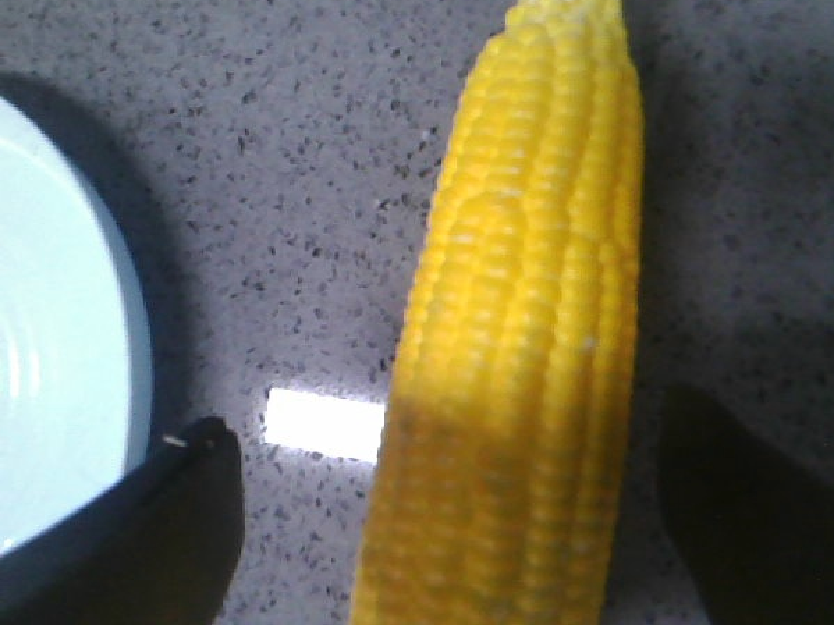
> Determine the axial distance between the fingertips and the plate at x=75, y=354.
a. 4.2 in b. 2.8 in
b. 2.8 in
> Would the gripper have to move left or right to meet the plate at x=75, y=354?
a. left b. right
a. left
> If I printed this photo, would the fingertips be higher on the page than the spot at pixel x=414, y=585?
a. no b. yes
b. yes
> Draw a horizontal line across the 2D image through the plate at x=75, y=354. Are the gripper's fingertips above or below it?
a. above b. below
b. below
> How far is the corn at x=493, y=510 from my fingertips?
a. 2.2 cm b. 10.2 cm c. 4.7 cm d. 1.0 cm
d. 1.0 cm
